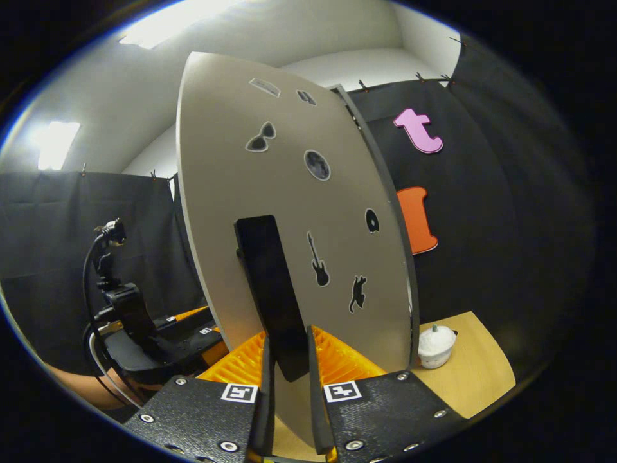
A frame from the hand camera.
is the surface at (268, 253) nearer to camera compared to the surface at (289, 220)
1. No 2. Yes
-> 2. Yes
From this vantage point, how far off is the surface at (437, 128)?
1. 660mm 2. 1326mm
-> 1. 660mm
Identify the one closer to the camera: the surface at (250, 109) or the surface at (265, 313).
1. the surface at (265, 313) 2. the surface at (250, 109)
-> 1. the surface at (265, 313)
what depth is the surface at (222, 303) at
1. 54mm 2. 113mm 3. 26mm 4. 12mm
-> 2. 113mm
